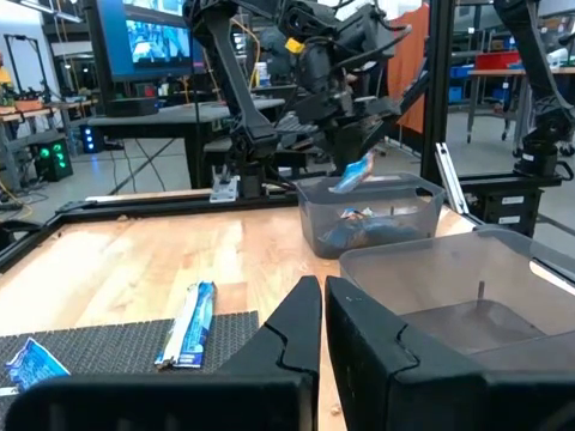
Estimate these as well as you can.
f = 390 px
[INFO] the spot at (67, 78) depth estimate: 4.322 meters.
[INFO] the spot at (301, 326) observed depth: 0.074 meters.
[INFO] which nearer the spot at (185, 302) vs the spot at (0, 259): The spot at (185, 302).
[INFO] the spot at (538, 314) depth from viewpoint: 0.374 meters.
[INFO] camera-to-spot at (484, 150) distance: 3.579 meters.
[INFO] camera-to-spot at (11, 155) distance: 3.416 meters.
